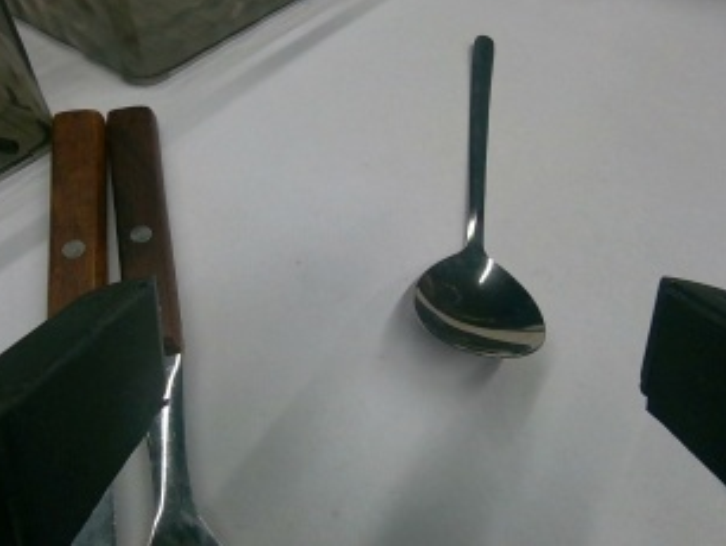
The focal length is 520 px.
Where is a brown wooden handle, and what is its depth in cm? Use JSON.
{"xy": [77, 214], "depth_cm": 14.9}
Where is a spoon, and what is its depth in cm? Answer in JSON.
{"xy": [475, 307], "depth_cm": 14.3}
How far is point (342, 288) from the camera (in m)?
0.158
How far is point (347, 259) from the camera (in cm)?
16.4
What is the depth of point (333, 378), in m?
0.140
